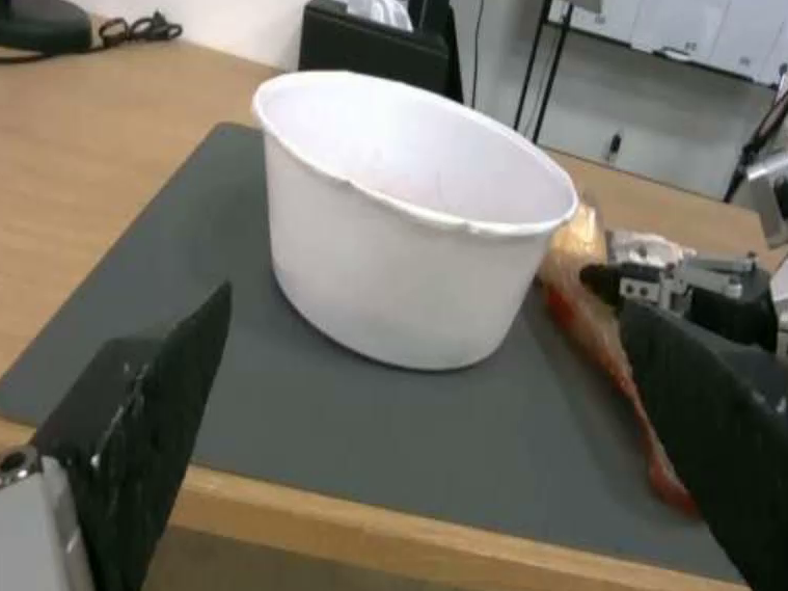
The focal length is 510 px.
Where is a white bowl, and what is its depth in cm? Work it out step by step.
Location: (414, 269)
Opposite edges: (265, 149), (526, 291)
Size in pixels = √((526 - 265)² + (291 - 149)²) = 297 px
Actual size ≈ 17.8 cm
Distance = focal length × actual size / size in pixels = 510 × 17.8 / 297 = 30.6 cm
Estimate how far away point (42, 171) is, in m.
0.401
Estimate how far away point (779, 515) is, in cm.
7.9
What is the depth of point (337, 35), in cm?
66.2
